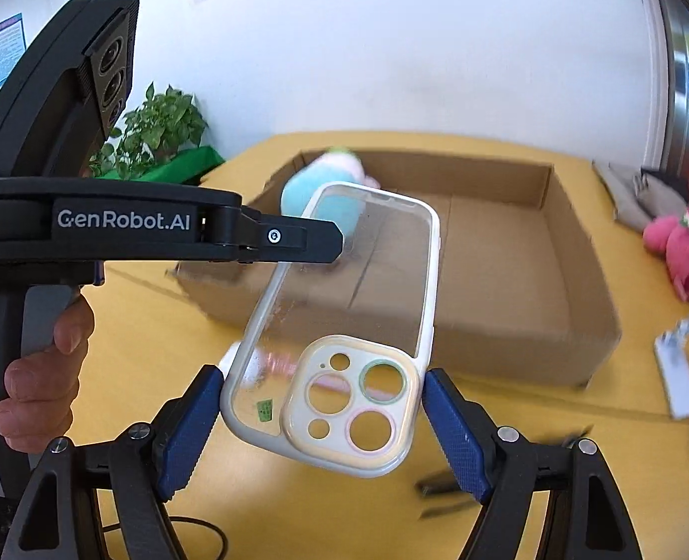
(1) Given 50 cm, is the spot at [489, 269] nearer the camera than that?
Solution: Yes
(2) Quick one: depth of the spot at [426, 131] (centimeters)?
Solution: 84.0 cm
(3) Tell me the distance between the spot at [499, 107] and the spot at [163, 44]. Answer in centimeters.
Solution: 133.4 cm
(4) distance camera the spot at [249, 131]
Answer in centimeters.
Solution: 106.3 cm
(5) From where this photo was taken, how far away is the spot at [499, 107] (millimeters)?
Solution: 694 mm
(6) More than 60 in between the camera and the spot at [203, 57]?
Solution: No
